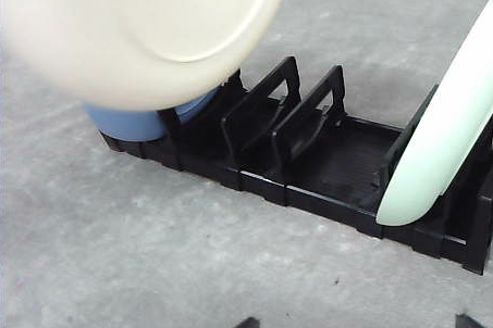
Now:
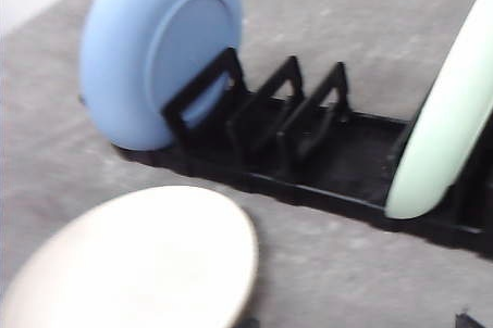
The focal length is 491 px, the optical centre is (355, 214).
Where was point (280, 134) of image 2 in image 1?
[273, 133]
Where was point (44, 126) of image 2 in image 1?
[33, 110]
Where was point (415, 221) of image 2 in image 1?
[403, 228]
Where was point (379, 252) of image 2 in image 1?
[365, 257]
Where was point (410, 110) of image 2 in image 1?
[403, 118]
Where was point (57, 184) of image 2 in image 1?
[42, 169]
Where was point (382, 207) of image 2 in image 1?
[372, 213]
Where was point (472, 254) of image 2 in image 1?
[457, 265]
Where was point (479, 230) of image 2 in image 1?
[466, 241]
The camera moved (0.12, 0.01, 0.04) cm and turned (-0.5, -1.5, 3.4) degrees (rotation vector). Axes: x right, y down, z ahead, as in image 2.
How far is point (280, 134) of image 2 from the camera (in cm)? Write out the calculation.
Same point in image 1: (273, 133)
Lens distortion: small
Without the rotation = (273, 133) rotated by (0.5, 1.5, -3.4) degrees = (281, 134)
Disparity in x = 281 - 280 = 1 px, too small to triangulate
Depth by eye ≈ 37.2 cm
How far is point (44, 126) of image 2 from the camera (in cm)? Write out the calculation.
Same point in image 1: (33, 110)
Lens distortion: small
Without the rotation = (33, 110) rotated by (0.5, 1.5, -3.4) degrees = (45, 126)
Disparity in x = 45 - 44 = 1 px, too small to triangulate
Depth by eye ≈ 58.7 cm
